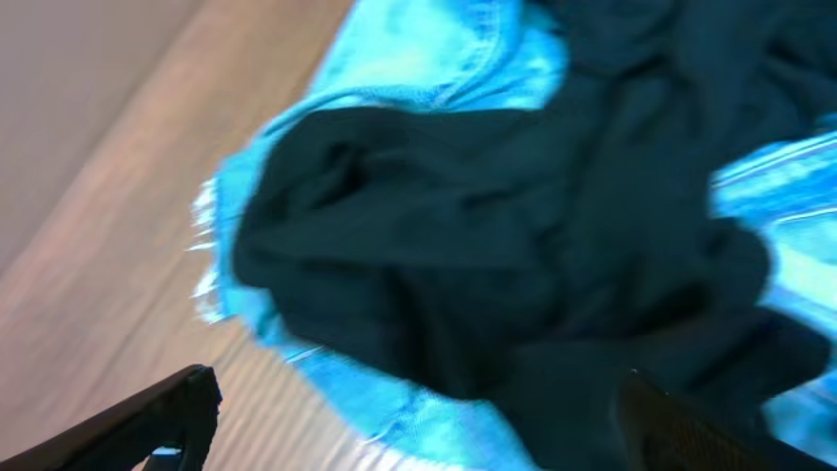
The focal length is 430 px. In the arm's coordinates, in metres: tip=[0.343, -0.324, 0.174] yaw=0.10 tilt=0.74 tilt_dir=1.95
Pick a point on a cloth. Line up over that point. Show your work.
Cloth: pixel (487, 47)
Where the gripper would land: (487, 366)
Gap right in the image: about 0.013 m
Gap up in the image: about 0.182 m
Image right, in the arm's axes = (cos(yaw), sin(yaw)) = (cos(0.10), sin(0.10)) = (0.995, 0.100)
Image up, in the arm's axes = (-sin(yaw), cos(yaw)) = (-0.100, 0.995)
Move = gap right * image right + gap up * image up = 0.013 * (0.995, 0.100) + 0.182 * (-0.100, 0.995) = (-0.005, 0.182) m
New position = tip + move = (0.343, -0.324) + (-0.005, 0.182) = (0.338, -0.142) m
Length of the move = sqrt((-0.005)^2 + 0.182^2) = 0.182 m
Lined up already (within 0.02 m)? 0.182 >= 0.02, so no
